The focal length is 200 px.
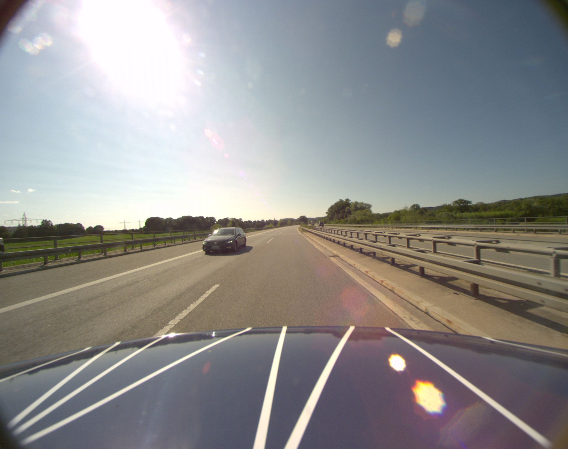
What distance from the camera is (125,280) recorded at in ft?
21.2

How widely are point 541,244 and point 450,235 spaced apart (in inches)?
270

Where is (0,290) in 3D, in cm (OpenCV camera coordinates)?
(-805, 179, 564)

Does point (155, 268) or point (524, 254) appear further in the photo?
point (155, 268)

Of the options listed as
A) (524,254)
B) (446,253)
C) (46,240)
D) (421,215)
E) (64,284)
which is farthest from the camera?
(421,215)

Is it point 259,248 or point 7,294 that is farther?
point 259,248

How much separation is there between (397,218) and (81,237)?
170 ft

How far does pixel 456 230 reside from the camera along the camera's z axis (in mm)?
21137

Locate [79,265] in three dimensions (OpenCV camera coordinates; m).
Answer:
(-9.09, 1.72, 8.82)

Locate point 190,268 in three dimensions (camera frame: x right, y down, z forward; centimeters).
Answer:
(-386, 167, 813)

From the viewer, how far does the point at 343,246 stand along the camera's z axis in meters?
11.4

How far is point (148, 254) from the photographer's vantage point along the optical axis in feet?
40.2

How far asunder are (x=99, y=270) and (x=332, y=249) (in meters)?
10.7

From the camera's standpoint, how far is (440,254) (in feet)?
25.3

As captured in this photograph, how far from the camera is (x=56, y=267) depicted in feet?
27.4

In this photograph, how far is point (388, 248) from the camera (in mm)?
8834

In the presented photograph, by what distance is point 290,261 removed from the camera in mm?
8924

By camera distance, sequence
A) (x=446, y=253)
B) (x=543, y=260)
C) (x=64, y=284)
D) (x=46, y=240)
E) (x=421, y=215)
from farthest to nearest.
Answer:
1. (x=421, y=215)
2. (x=46, y=240)
3. (x=446, y=253)
4. (x=64, y=284)
5. (x=543, y=260)

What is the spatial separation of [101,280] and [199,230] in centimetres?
1887

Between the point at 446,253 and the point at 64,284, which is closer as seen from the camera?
the point at 64,284

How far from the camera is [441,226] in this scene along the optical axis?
22679mm

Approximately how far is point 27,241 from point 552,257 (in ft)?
53.0

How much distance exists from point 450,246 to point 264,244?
1307 centimetres
